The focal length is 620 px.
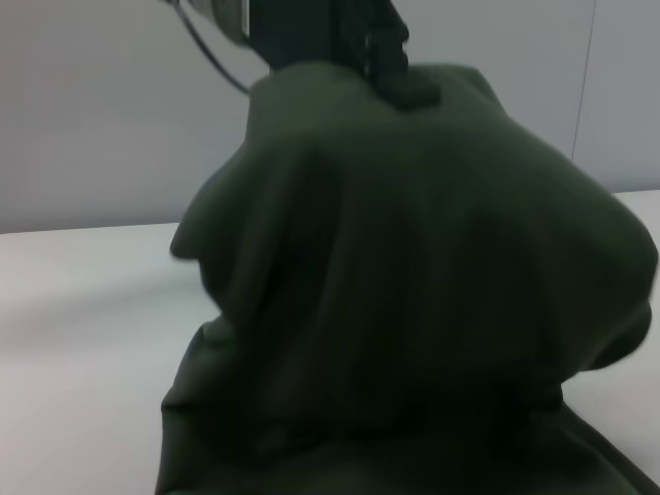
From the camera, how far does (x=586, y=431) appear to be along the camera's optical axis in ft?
1.149

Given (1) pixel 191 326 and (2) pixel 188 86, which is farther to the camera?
(2) pixel 188 86

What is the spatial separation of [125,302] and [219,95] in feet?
1.046

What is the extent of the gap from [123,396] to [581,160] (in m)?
0.773

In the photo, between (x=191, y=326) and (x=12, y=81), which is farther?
(x=12, y=81)

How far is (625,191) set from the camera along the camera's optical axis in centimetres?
98.1

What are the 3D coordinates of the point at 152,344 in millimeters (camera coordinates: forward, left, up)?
(458, 135, -70)

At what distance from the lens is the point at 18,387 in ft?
1.312

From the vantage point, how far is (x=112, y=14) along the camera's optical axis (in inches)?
26.95

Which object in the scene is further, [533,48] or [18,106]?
[533,48]

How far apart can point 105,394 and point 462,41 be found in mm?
638

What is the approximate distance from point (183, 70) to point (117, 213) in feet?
0.614

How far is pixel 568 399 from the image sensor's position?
38.9 centimetres

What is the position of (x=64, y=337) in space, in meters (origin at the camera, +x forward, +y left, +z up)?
(0.464, 0.200, -0.066)

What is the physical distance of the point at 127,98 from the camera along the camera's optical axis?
71.6cm

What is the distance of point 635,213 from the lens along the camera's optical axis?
2.748ft

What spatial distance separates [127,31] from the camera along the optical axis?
694 mm
